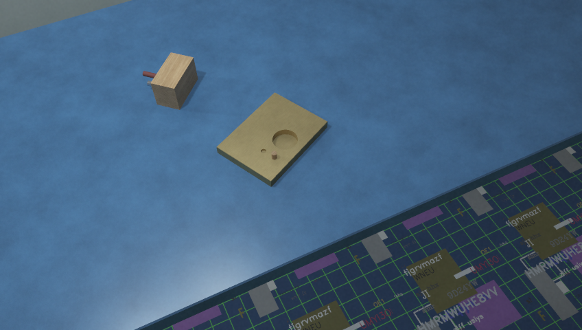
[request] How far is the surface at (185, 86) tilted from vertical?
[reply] About 0 deg.
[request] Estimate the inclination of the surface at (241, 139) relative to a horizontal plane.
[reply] About 0 deg.
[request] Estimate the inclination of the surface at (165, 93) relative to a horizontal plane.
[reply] About 90 deg.
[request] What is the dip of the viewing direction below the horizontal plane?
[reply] About 53 deg.
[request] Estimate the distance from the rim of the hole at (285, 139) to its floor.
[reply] About 0.010 m.
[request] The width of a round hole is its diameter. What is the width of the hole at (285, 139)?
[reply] About 0.036 m.
